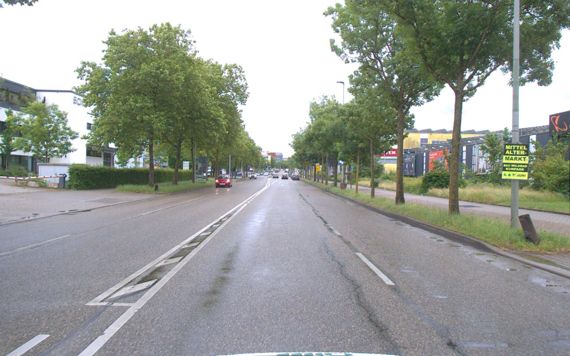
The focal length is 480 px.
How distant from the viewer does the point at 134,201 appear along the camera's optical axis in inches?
1045

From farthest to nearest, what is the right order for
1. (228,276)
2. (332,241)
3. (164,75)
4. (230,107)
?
(230,107), (164,75), (332,241), (228,276)

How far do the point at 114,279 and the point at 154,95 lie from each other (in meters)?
29.9

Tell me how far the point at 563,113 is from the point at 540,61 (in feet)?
75.9

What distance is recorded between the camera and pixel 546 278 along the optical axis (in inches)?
309

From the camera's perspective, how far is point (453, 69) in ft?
53.5

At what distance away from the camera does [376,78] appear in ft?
82.9

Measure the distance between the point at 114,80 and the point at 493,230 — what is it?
29706 mm

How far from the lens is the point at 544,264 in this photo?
29.7 ft

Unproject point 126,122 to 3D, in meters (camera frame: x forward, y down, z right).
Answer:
(33.23, -3.51, -11.29)

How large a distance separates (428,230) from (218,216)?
7.07 metres

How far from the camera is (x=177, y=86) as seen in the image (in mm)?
33761

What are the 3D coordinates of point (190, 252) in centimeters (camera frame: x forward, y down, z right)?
(921, 142, -191)

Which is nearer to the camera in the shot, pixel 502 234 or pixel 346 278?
pixel 346 278

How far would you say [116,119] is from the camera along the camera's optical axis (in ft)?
108

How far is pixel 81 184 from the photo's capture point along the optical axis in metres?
34.8

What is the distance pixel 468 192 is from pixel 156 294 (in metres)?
27.3

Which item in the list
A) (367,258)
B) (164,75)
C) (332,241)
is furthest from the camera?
(164,75)

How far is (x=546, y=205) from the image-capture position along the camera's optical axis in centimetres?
2135

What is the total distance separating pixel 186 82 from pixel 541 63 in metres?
26.1

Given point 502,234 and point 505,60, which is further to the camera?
point 505,60

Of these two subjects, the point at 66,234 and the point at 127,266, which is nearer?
the point at 127,266

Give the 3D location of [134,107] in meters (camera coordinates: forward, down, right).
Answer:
(32.79, -4.44, -10.65)
